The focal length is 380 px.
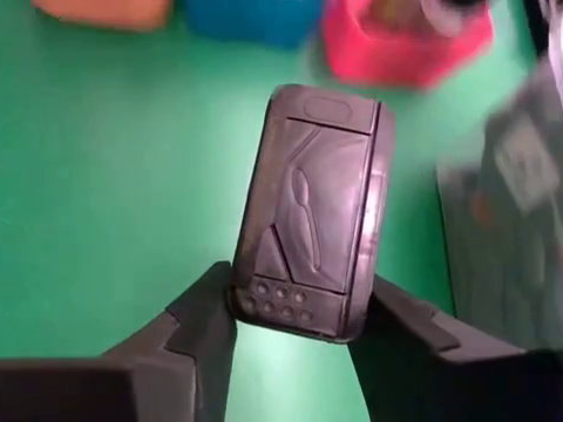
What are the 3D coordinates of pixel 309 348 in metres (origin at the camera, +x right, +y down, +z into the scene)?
(0.020, 0.101, 0.280)

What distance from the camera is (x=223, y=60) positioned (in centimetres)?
34.7

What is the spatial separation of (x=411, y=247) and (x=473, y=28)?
18.9 cm

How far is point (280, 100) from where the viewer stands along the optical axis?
93 millimetres

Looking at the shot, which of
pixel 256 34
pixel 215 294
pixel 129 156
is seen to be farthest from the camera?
pixel 256 34

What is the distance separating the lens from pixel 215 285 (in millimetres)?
86

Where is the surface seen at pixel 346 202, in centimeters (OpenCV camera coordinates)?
(1.5, -0.2, 8.8)

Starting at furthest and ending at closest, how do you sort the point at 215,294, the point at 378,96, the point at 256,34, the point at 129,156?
the point at 378,96 → the point at 256,34 → the point at 129,156 → the point at 215,294

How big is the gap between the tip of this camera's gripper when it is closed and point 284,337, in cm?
18.4

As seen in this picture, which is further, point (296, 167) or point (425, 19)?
point (425, 19)

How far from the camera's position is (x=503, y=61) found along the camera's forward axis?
427mm

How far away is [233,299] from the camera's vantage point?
85 millimetres

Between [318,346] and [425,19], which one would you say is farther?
[425,19]

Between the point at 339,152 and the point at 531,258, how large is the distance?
21.0 centimetres

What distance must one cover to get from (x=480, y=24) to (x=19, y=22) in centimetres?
39.2

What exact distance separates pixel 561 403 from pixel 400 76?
1.185 ft

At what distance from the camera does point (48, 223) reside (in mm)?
263

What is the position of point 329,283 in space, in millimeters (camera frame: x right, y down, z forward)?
(10, 16, 85)

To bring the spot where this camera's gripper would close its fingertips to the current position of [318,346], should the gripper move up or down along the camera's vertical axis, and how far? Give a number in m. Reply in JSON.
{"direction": "down", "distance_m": 0.081}

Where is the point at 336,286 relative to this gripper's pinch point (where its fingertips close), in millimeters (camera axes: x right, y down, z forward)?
(10, -3, -25)

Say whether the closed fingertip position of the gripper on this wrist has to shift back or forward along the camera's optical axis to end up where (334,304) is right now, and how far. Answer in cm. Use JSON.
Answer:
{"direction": "back", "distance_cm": 2.6}

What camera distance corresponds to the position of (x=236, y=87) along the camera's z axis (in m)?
0.340

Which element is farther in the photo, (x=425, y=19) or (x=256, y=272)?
(x=425, y=19)

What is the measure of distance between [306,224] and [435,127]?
1.097 feet

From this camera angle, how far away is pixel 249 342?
0.890 ft

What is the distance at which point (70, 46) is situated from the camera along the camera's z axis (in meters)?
0.315

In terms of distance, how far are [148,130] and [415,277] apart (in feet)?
0.820
